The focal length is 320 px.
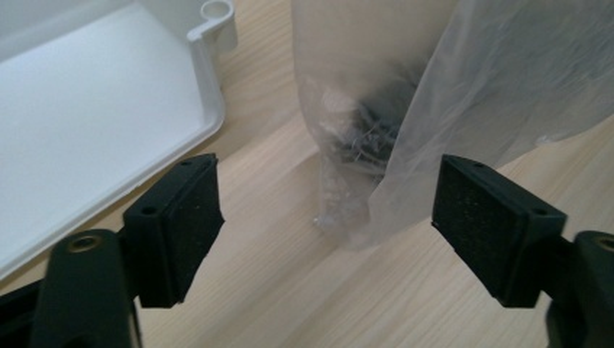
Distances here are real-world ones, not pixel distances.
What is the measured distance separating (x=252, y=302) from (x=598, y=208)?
25.3cm

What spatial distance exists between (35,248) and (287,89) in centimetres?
20.3

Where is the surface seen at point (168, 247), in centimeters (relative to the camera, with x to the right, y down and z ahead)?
(-3.2, 1.7, 7.3)

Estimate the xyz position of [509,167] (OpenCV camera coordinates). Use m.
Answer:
(0.153, -0.005, 0.237)

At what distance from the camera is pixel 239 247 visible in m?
0.202

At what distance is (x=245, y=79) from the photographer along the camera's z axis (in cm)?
26.1

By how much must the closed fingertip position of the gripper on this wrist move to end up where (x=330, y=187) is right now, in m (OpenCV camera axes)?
(0.007, 0.008, 0.111)

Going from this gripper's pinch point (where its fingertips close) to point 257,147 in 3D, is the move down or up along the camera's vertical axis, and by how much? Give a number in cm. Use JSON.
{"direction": "up", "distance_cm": 2.2}

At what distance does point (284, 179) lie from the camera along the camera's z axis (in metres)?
0.224

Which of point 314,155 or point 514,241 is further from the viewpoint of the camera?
point 314,155

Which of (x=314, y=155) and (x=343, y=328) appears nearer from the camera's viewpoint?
(x=343, y=328)

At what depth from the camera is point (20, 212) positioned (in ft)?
0.672

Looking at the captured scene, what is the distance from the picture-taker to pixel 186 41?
0.264 m

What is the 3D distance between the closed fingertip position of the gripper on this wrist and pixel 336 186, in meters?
0.113

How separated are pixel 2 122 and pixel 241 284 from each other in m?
0.217

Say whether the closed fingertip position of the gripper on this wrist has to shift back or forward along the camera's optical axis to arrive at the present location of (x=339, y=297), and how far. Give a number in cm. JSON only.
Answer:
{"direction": "forward", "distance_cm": 8.1}

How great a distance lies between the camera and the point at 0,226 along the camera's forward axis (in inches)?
7.89

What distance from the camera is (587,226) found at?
0.720ft

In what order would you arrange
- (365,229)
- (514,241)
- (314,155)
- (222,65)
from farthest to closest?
(222,65), (314,155), (365,229), (514,241)

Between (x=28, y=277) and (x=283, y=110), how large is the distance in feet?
0.645

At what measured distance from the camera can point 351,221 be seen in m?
0.214

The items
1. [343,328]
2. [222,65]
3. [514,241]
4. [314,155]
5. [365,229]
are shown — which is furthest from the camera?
[222,65]

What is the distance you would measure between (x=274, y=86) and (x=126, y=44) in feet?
0.445

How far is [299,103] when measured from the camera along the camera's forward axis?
0.252 metres

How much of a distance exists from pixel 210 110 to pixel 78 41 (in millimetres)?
162

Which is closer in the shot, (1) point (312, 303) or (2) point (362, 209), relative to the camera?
(1) point (312, 303)

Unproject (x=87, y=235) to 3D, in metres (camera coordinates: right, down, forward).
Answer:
(-0.049, 0.014, 0.070)
